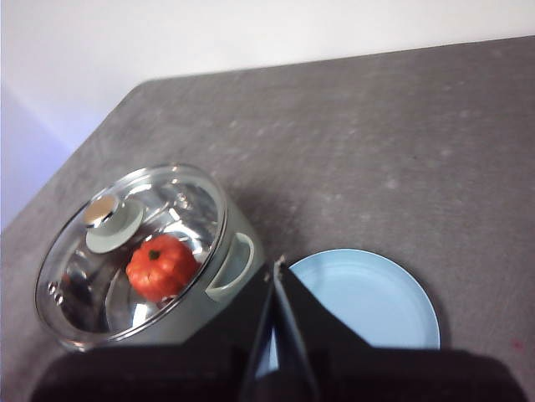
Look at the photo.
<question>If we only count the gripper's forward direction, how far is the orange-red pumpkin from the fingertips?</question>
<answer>260 millimetres</answer>
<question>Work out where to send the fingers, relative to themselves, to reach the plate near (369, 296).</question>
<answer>109 millimetres to the right, 187 millimetres down, 247 millimetres forward</answer>
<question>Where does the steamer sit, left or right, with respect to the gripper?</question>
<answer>left</answer>
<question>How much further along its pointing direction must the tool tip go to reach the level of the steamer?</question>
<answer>227 millimetres</answer>
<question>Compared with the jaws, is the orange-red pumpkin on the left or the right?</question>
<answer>left</answer>
